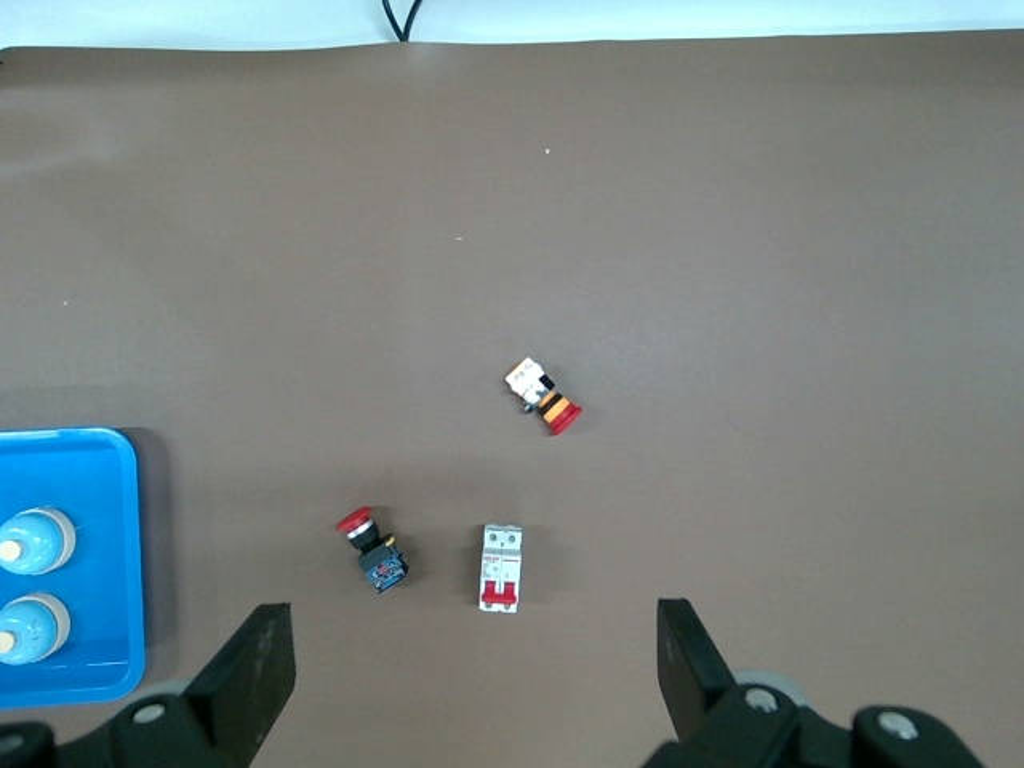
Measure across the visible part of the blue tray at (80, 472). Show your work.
Real span ~ 26.1 cm
Edge pixels: (72, 429), (72, 703)
Span in pixels = 703 - 429 = 274 px
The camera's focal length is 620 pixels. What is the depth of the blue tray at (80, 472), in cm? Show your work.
Distance = focal length * real span / span in pixels = 620 * 26.1 / 274 = 59.1 cm
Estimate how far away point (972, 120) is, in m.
0.64
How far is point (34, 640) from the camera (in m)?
0.58
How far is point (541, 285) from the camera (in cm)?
63.0
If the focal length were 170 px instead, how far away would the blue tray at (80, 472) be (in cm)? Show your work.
Distance = focal length * real span / span in pixels = 170 * 26.1 / 274 = 16.2 cm
